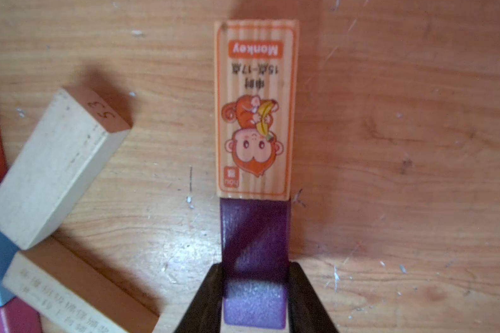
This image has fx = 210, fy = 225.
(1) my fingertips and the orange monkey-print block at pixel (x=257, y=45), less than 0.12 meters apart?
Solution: yep
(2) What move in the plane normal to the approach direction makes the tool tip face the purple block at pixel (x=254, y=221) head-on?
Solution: left 0.001 meters / up 0.029 meters
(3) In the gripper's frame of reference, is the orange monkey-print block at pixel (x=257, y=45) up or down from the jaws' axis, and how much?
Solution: up 0.087 meters
